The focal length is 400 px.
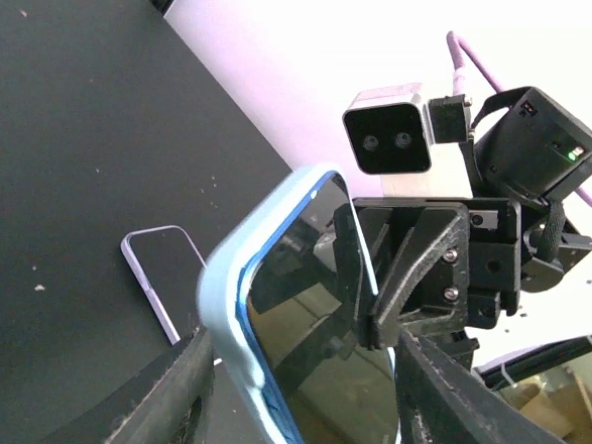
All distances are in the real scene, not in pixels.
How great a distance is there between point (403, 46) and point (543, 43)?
0.210 metres

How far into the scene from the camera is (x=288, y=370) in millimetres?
107

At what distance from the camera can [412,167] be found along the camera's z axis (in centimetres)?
20.9

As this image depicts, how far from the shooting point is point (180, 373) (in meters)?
0.072

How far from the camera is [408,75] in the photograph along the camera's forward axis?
678 mm

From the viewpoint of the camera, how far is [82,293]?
0.333 meters

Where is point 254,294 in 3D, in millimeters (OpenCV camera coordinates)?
(-10, 17, 95)

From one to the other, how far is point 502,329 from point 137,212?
0.416 metres

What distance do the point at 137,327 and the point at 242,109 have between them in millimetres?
578

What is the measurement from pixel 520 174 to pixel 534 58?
465mm

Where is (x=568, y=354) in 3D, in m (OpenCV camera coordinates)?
(0.481, 0.234, 0.687)

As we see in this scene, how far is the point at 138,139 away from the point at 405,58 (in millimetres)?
461

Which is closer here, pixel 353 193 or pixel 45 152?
pixel 45 152

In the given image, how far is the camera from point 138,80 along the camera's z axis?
1.884 feet

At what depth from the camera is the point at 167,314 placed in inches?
14.40

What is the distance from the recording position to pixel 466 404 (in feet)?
0.197

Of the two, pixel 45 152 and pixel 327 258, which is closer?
pixel 327 258

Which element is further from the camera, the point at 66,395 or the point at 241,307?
the point at 66,395

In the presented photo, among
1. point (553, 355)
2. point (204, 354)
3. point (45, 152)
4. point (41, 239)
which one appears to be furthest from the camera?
point (553, 355)

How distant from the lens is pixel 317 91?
0.753m

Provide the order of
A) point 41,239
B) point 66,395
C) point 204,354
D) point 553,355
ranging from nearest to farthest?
point 204,354 < point 66,395 < point 41,239 < point 553,355

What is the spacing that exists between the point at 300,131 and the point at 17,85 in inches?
18.98

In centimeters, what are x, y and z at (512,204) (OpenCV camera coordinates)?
(11.1, -0.9, 20.0)
